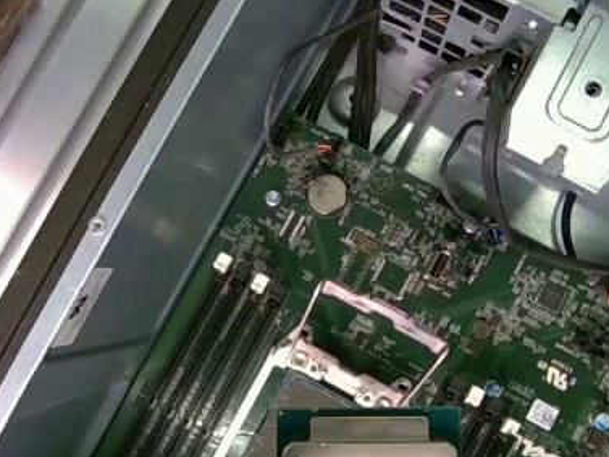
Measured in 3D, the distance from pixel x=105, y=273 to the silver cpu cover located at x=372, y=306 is 0.14 m.
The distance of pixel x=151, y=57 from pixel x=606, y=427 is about 0.26 m.
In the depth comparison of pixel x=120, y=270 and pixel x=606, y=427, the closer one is pixel x=120, y=270.
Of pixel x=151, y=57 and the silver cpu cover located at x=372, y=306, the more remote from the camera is the silver cpu cover located at x=372, y=306.
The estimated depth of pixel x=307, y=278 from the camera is 0.32 m.
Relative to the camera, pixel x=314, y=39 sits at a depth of 0.30 m.
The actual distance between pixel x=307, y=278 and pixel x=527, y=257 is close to 0.11 m.
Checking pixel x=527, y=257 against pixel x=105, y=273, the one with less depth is pixel x=105, y=273.
